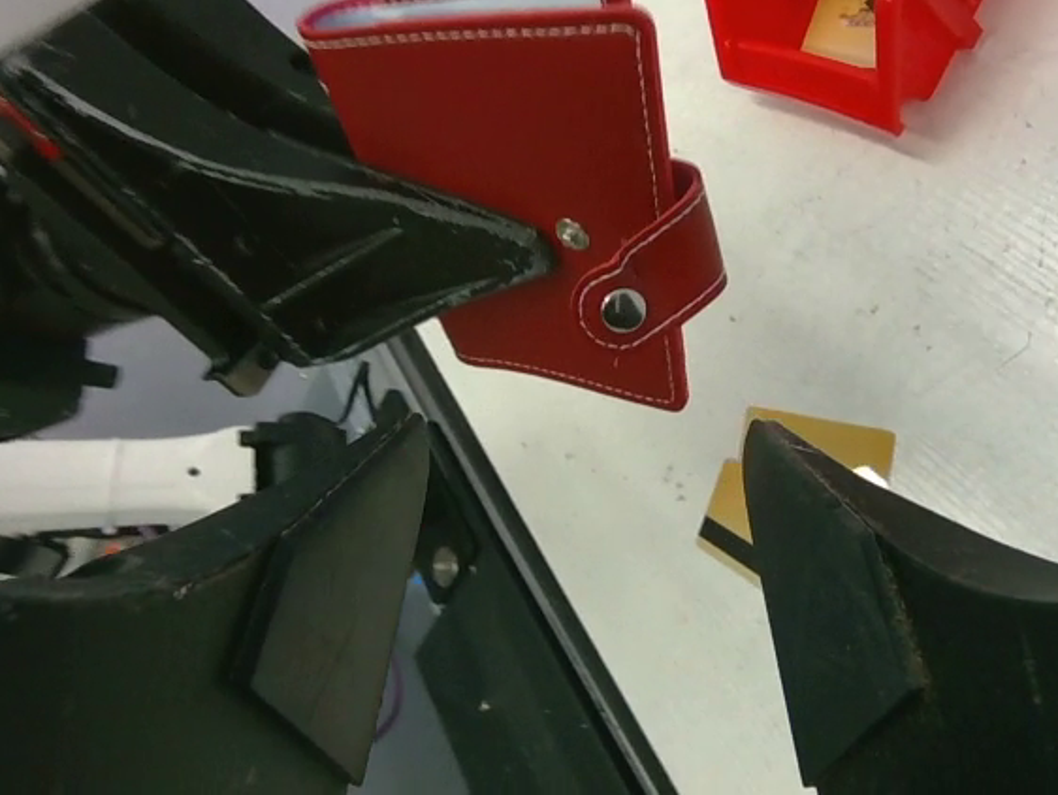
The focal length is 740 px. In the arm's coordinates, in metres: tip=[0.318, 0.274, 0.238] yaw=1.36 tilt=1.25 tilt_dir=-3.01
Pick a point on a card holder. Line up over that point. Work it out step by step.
Card holder: pixel (503, 93)
Going straight down, the gripper lands at: (990, 481)
Error right in the image ≈ -0.002 m
Error up in the image ≈ 0.067 m
Image right, in the arm's axes = (cos(yaw), sin(yaw)) = (cos(1.36), sin(1.36)) = (0.209, 0.978)
Image up, in the arm's axes = (-sin(yaw), cos(yaw)) = (-0.978, 0.209)
Move = error right × image right + error up × image up = -0.002 × (0.209, 0.978) + 0.067 × (-0.978, 0.209) = (-0.066, 0.012) m
Goal = tip + move = (0.318, 0.274) + (-0.066, 0.012) = (0.252, 0.286) m
Distance to move = √((-0.066)² + 0.012²) = 0.067 m
Lined up before the move (within 0.02 m)? 0.067 ≥ 0.02, so no
